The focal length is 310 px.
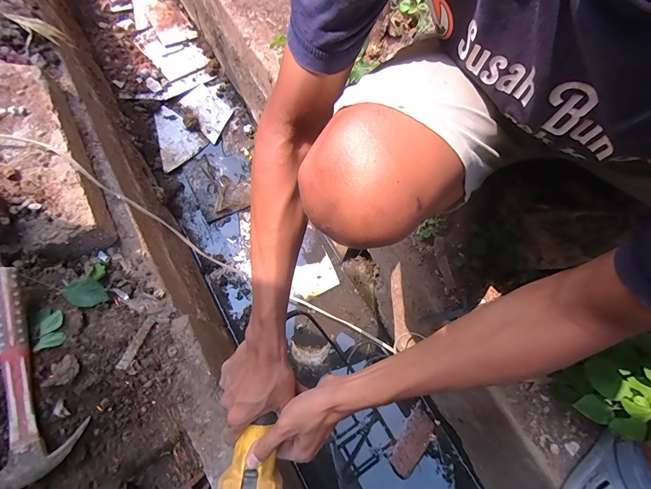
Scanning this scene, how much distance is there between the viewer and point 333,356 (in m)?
0.84

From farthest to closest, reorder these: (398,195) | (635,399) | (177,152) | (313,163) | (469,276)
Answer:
(177,152) > (469,276) > (635,399) > (313,163) > (398,195)

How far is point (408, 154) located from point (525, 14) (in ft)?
0.37

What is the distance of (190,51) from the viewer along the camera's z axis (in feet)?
3.82

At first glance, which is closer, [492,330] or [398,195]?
[398,195]

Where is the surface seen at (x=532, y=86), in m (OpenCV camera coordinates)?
(0.150, -0.114, 0.225)

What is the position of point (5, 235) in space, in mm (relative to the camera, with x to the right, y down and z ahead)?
(-491, -15, 476)

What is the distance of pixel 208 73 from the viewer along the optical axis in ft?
3.73

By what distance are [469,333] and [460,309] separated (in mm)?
273

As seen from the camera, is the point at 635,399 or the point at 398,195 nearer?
the point at 398,195

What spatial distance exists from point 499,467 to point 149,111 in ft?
4.56

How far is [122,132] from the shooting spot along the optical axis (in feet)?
2.89

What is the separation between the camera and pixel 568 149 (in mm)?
245

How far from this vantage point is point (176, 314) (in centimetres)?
54.4

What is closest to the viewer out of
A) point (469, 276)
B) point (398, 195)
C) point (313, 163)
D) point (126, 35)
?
point (398, 195)

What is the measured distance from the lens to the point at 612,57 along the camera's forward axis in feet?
0.57

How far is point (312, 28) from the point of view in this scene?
257 mm

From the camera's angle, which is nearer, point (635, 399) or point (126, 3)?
point (635, 399)

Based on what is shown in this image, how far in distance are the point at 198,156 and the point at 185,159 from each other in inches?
1.75

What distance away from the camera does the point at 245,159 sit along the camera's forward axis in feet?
3.39

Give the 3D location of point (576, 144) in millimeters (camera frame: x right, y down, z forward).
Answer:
(191, -77, 236)

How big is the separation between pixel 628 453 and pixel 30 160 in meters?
1.07

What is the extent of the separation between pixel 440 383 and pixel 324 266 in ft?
2.06
